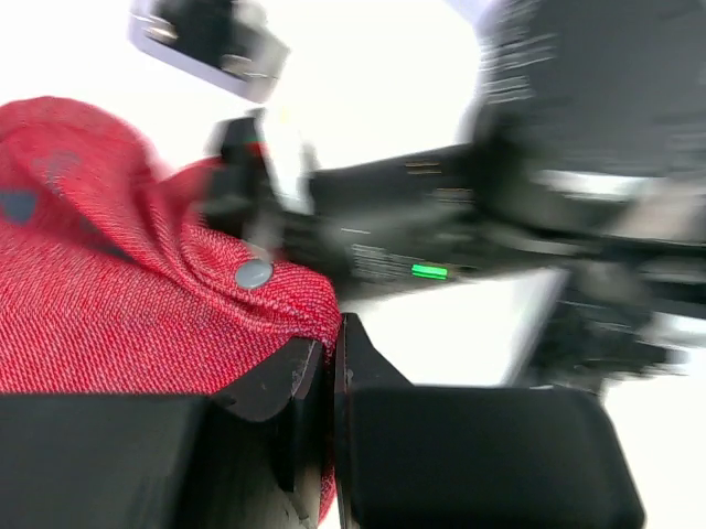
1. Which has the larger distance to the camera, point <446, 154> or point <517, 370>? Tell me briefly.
Point <517, 370>, it's more distant.
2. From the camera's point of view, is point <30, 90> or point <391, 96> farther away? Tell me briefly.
Looks like point <391, 96>.
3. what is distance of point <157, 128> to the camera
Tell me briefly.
Maybe 397 mm.
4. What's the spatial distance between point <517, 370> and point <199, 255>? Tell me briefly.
Close to 399 mm.
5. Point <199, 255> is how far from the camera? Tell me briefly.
152 mm or so.
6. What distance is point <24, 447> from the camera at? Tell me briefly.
Somewhere near 32 mm.
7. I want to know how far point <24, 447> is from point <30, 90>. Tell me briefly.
Estimated: 457 mm.
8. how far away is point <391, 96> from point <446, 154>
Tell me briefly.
Approximately 347 mm.
